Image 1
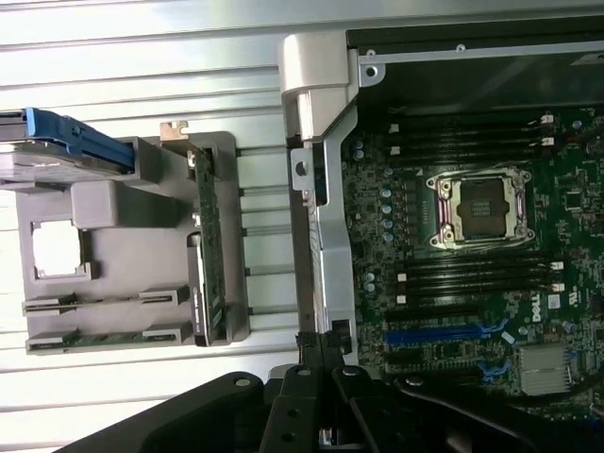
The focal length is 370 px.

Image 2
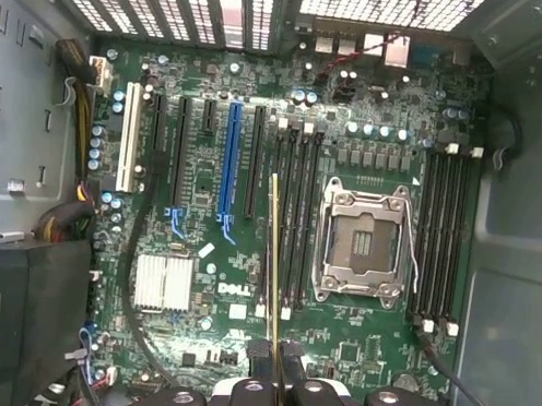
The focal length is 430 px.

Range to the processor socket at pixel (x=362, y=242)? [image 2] 35.7 centimetres
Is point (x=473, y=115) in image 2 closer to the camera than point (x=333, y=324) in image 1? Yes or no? No
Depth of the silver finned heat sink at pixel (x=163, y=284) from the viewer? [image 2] 34.4 centimetres
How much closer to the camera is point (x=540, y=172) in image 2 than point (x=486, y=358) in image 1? 6.2 centimetres
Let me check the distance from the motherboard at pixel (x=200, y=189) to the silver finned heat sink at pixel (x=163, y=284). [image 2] 8.3 centimetres
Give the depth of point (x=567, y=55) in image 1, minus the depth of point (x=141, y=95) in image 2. -12.3 centimetres
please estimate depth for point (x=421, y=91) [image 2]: 36.4 centimetres
